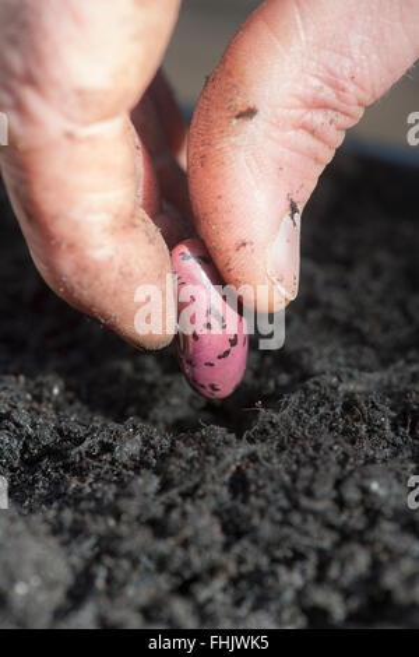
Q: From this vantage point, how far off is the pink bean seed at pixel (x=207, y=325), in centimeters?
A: 12.6 cm
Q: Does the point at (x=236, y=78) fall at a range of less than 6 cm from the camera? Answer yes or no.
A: No
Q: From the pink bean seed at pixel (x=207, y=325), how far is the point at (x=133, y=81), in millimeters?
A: 36 mm
